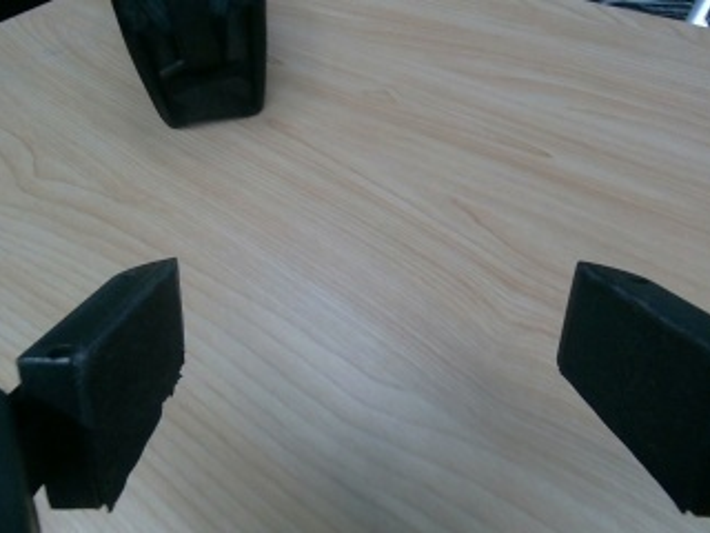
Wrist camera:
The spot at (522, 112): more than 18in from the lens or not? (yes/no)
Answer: no
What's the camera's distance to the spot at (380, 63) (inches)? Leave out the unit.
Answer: 12.4
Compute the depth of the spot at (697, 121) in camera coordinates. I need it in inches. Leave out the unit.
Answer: 10.7
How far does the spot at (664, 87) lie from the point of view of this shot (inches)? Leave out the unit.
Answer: 11.6
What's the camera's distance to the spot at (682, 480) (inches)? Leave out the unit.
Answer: 2.8
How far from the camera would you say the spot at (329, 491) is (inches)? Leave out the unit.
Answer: 5.9
